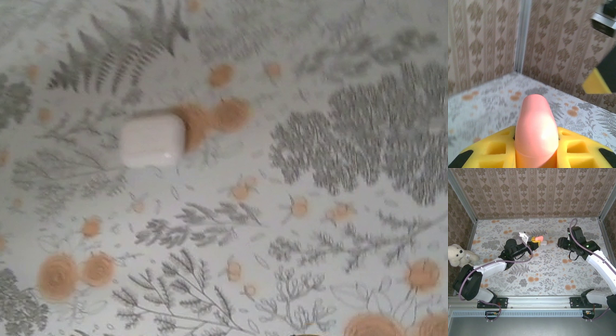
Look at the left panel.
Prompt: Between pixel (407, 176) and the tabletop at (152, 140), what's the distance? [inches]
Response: approx. 8 inches

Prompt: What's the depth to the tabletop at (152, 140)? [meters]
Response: approx. 0.35 meters

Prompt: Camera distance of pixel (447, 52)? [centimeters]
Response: approx. 33 centimeters

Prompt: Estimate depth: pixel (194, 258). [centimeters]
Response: approx. 33 centimeters

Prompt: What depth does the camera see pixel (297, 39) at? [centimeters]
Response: approx. 36 centimeters

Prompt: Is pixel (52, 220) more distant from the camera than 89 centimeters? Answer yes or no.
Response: no

